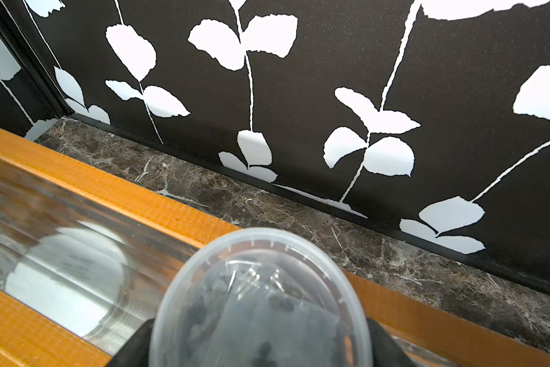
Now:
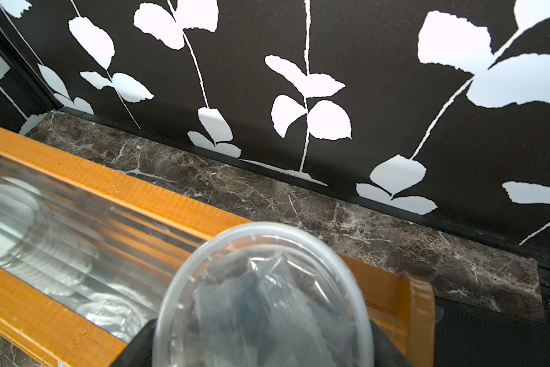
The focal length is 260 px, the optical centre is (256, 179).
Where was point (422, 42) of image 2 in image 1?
[522, 93]
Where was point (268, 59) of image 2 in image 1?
[339, 91]
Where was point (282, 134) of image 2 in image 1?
[330, 165]
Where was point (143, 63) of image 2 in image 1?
[187, 79]
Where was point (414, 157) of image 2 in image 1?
[475, 200]
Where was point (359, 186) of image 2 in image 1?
[404, 222]
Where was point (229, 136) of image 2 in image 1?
[267, 161]
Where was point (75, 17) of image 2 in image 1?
[117, 24]
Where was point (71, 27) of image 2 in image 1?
[108, 33]
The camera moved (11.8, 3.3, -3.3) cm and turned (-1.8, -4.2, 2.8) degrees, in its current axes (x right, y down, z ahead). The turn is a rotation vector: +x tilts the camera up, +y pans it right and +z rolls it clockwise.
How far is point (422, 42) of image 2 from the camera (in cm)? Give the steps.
In image 1: (522, 93)
Lens distortion: small, but non-square pixels can throw off triangulation
Depth by eye ≈ 28.7 cm
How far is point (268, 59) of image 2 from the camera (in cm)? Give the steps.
In image 1: (339, 91)
Lens distortion: small, but non-square pixels can throw off triangulation
Depth by eye ≈ 38.2 cm
